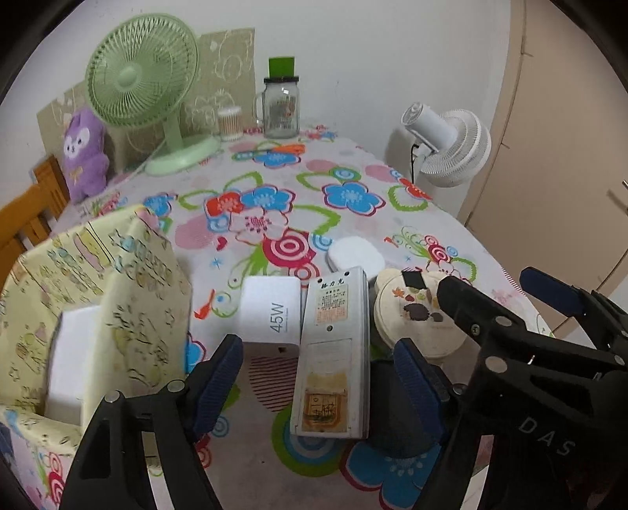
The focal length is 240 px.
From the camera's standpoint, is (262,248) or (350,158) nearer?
(262,248)

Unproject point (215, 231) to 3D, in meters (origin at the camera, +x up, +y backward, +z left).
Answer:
(0.048, -0.252, 0.113)

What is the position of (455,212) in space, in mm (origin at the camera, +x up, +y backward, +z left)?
(356, -1181, -795)

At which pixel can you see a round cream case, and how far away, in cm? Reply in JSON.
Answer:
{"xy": [416, 318], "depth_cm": 15.3}

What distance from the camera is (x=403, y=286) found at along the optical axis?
171 millimetres

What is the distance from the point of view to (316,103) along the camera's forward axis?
538mm

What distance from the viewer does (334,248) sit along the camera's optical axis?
0.216 metres

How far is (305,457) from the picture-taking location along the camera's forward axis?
12.2 centimetres

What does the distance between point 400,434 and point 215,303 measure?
0.564 ft

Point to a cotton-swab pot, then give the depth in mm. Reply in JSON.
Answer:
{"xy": [230, 124], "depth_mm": 429}

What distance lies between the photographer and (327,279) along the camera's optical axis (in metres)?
0.186

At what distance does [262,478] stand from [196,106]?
661mm

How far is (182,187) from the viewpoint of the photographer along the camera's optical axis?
0.323 metres

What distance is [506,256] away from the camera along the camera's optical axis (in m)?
0.921

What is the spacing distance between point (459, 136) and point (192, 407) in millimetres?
794

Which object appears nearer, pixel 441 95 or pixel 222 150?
pixel 222 150

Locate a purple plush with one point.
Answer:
[84,151]

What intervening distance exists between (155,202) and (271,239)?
21.9 centimetres

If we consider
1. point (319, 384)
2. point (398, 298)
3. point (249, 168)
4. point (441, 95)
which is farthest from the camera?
point (441, 95)

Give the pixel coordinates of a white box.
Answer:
(71, 353)

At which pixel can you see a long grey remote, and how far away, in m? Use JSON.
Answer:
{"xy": [334, 353], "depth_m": 0.142}

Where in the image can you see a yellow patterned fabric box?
(98,298)

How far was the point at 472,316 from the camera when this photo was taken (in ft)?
0.272
